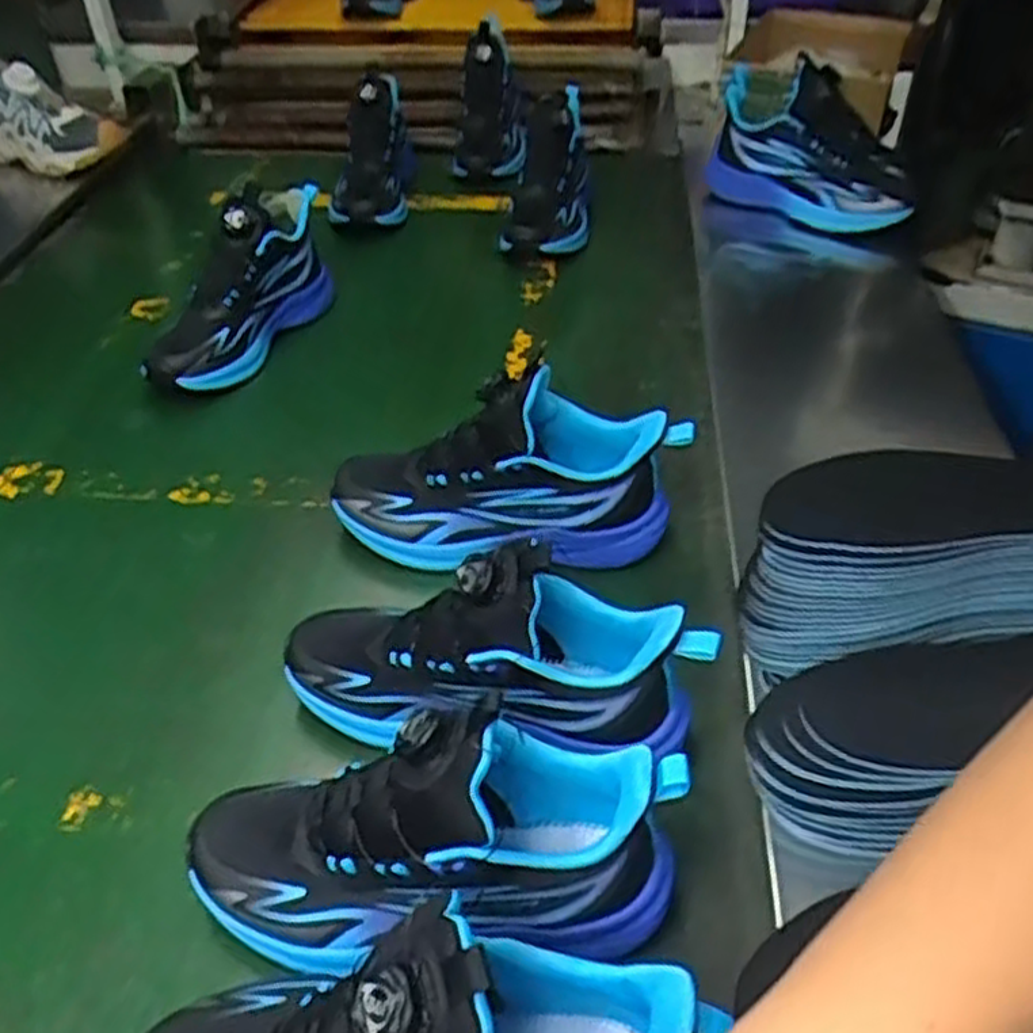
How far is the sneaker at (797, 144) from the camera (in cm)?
103.8
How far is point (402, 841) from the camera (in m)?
0.43
